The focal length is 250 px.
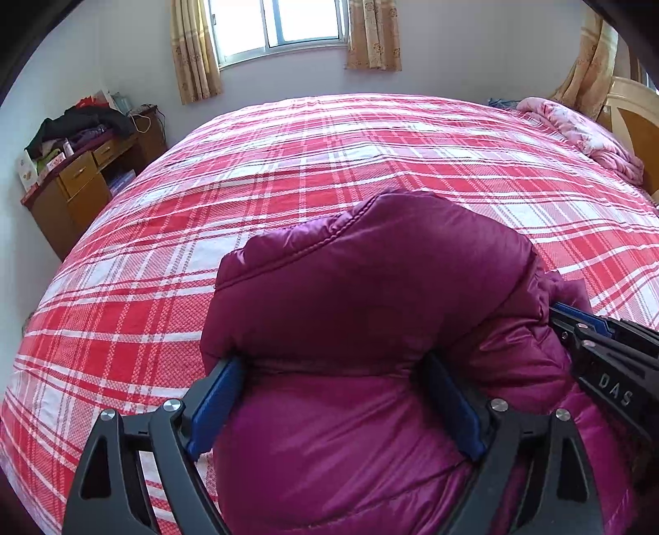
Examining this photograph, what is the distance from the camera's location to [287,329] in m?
0.10

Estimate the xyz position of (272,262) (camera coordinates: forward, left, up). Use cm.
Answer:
(9.4, 2.3, 0.8)

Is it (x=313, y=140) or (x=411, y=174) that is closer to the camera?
(x=411, y=174)

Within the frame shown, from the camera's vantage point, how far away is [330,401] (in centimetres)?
9.1

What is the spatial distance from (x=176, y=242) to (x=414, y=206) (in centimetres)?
22.6

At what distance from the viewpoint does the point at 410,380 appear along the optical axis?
99mm

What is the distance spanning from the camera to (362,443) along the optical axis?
0.08 meters

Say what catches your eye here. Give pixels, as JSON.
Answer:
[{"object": "wooden desk", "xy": [82, 176]}, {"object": "curtained window", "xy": [280, 24]}, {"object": "pink quilt", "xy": [584, 136]}, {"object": "headboard", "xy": [634, 123]}]

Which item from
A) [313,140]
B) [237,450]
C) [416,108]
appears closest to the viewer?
[237,450]

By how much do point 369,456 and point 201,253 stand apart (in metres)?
0.20

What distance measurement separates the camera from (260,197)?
0.826 feet

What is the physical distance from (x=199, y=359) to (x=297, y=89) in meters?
1.94

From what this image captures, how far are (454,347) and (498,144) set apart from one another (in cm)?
48.5

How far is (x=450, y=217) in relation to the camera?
87 millimetres

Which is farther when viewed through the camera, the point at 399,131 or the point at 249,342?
the point at 399,131

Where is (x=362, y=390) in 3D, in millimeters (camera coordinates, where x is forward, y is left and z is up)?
(95, -12, -43)

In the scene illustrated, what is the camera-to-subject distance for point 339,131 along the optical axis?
0.40m

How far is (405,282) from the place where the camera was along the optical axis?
0.289 ft
